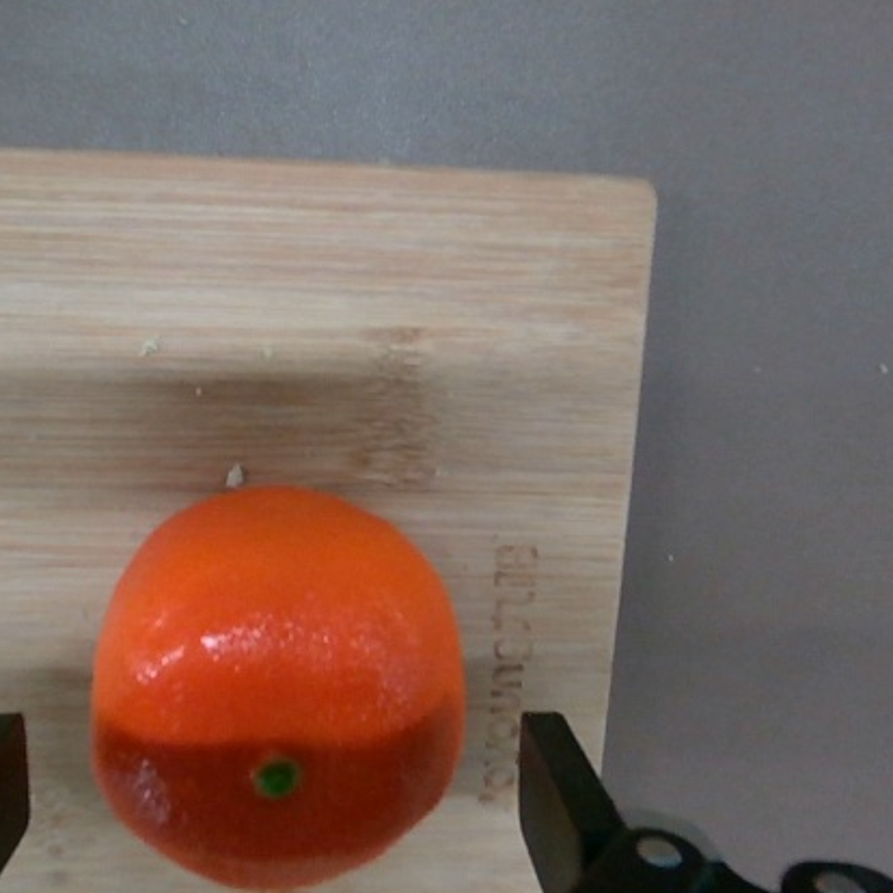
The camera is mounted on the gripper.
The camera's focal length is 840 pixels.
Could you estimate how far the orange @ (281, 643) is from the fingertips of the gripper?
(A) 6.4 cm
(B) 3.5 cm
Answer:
(B)
